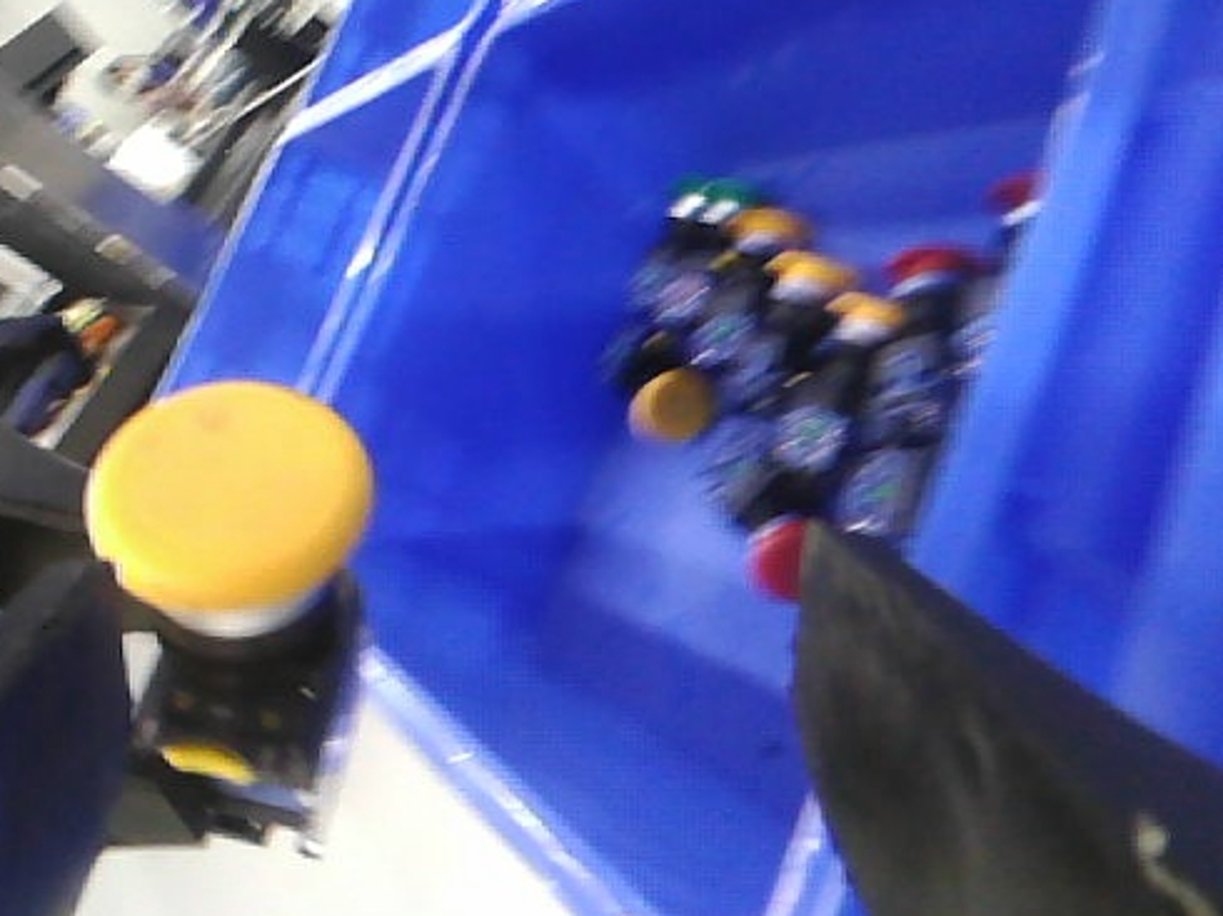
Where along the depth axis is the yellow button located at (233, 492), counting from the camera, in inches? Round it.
Looks like 7 in.
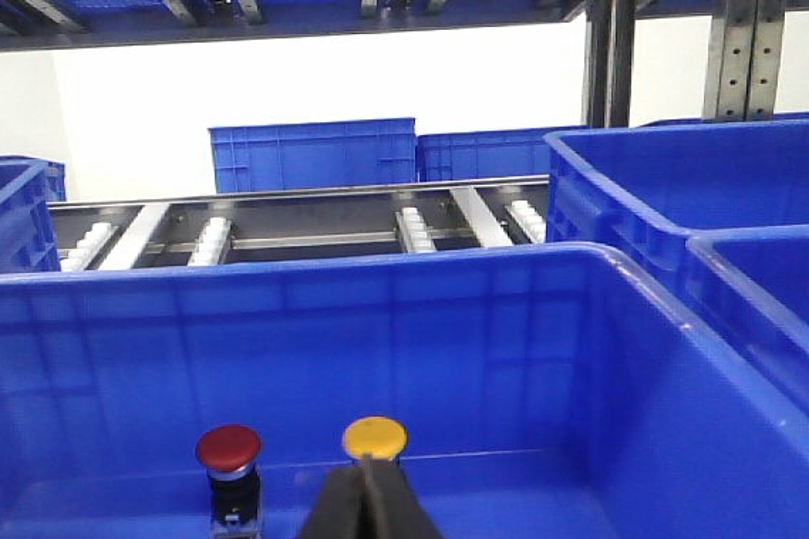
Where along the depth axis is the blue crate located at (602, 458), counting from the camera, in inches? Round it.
Looks like 18 in.
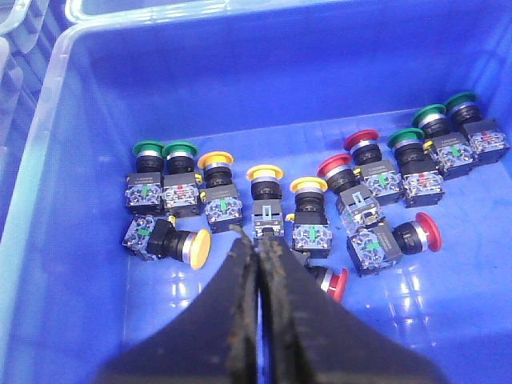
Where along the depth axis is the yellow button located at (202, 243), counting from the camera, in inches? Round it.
Looks like 14 in.
